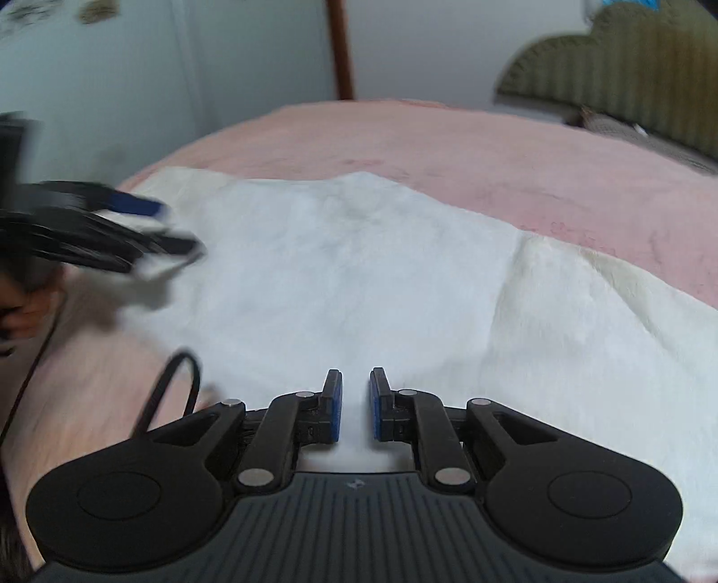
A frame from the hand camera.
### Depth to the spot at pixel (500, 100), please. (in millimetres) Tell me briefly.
From the viewpoint of this photo, the spot at pixel (500, 100) is 1123 millimetres away.

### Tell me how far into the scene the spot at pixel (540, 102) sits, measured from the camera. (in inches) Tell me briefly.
The spot at pixel (540, 102) is at a depth of 40.3 inches.

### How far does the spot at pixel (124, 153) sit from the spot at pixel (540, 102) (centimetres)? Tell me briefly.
Going straight from the spot at pixel (540, 102) to the spot at pixel (124, 153) covers 149.4 centimetres.

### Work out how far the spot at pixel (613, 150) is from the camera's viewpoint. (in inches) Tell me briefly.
The distance from the camera to the spot at pixel (613, 150) is 16.0 inches.

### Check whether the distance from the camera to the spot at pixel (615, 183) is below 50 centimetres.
yes

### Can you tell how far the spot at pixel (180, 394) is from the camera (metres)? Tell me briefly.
Relative to the camera, the spot at pixel (180, 394) sits at a depth of 0.161 metres.

